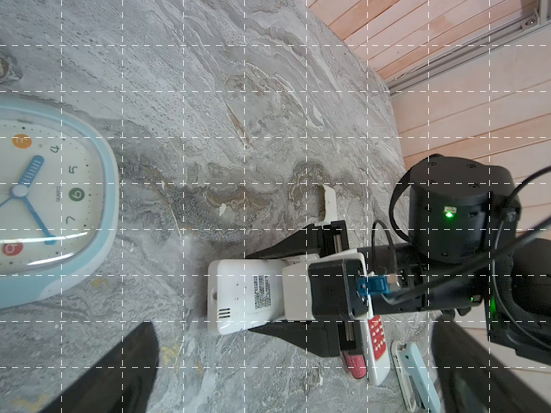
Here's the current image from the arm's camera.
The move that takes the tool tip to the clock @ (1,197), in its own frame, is 145mm left, 15mm up and 61mm forward.
